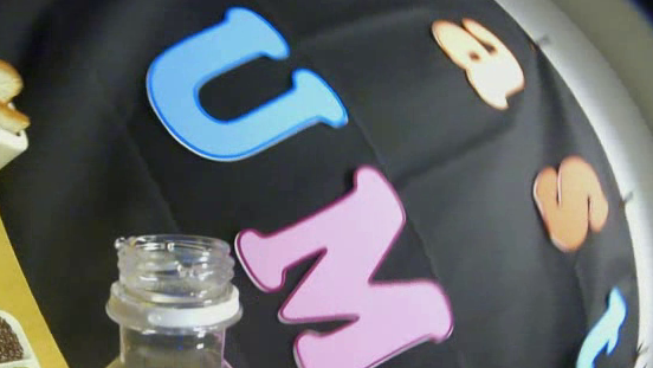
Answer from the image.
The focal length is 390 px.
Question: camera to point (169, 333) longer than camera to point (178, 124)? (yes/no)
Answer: no

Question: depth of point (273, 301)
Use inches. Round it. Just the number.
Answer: 23

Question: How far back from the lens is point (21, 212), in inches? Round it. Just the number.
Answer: 20

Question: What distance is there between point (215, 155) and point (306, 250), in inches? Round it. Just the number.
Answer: 9

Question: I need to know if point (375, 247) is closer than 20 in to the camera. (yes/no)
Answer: no

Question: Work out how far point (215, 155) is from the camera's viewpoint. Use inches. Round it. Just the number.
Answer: 24

